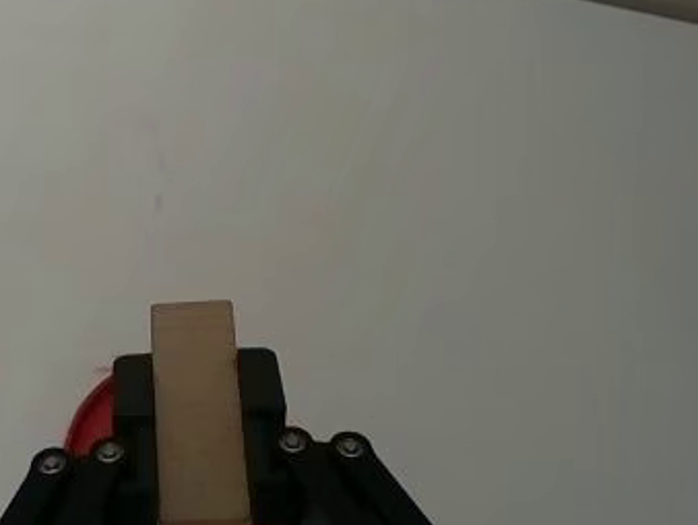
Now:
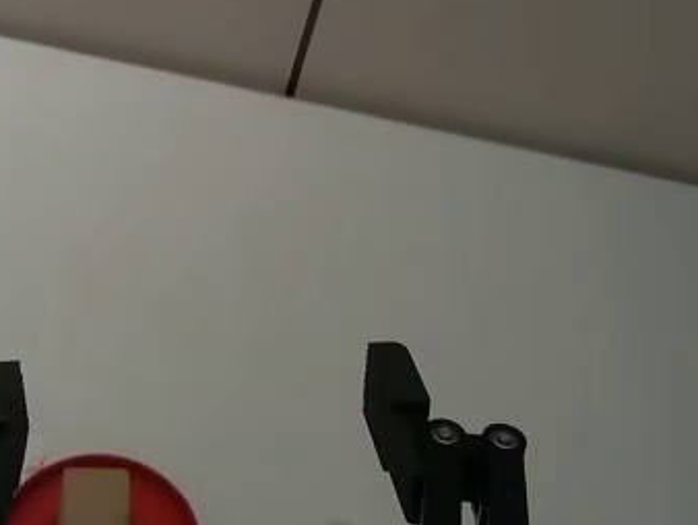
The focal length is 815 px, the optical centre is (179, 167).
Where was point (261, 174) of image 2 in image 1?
[350, 43]
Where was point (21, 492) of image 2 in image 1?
[95, 401]
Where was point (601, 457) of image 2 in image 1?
out of view
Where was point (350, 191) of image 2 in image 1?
[449, 63]
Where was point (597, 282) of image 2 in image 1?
out of view
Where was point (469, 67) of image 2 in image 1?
out of view
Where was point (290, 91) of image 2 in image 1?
out of view
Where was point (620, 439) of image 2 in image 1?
out of view
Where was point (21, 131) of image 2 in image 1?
out of view
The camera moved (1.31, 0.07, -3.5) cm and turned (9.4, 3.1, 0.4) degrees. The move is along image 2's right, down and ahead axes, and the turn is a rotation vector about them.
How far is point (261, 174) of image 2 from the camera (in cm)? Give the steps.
Same point in image 1: (350, 43)
Lens distortion: small
With the camera's turn undone = (350, 43) rotated by (-9.4, -3.1, -0.4) degrees = (302, 177)
Shift in x = 302 − 261 = 41 px
Pixels from centre = 302 − 179 = 123 px
Depth = (focal length × move right − pixels from centre × move ahead) / shift = (815 × 1.31 − 123 × (-3.5)) / 41 = (1067.65 − (-430.5)) / 41 = 1498.15 / 41 = 36.5 cm
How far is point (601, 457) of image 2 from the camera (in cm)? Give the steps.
Same point in image 1: out of view, so can't triangulate
Depth by eye ≈ 29.5 cm
